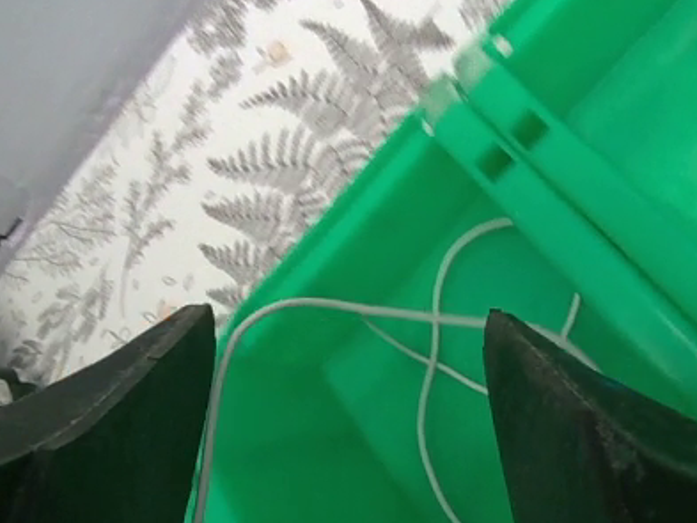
Q: How far into the scene is pixel (602, 390), counting from the camera (cm)? Just the number.
A: 9.8
Q: Estimate the real-world distance between pixel (378, 424) and pixel (540, 515). In cm, please. Just the number.
A: 13.5
Q: closer one? pixel (369, 263) / pixel (75, 383)
A: pixel (75, 383)
Q: I'm trying to tell which is farther from the camera, pixel (307, 371) or pixel (540, 515).
A: pixel (307, 371)
Q: From this vantage point, how far off is pixel (470, 442) (cm)? Just the number.
A: 22.2
Q: Give me the range from the camera to pixel (378, 424). In cm, please. Just the number.
A: 24.1
Q: How far off is pixel (75, 383) from pixel (369, 263) (cm)? Just the number.
A: 13.2
